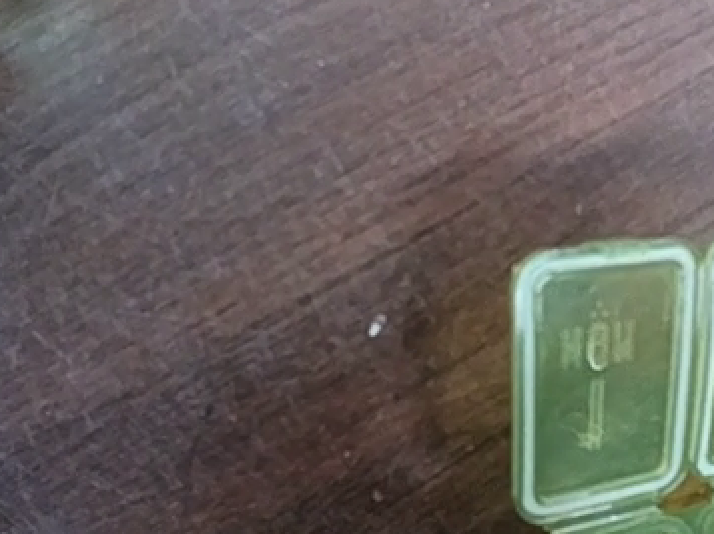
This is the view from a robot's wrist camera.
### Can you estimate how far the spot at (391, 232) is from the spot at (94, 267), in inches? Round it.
~2 inches

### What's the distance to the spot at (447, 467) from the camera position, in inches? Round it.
4 inches.

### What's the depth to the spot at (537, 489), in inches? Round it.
Around 3 inches.

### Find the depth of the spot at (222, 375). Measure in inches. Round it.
It's 4 inches away.

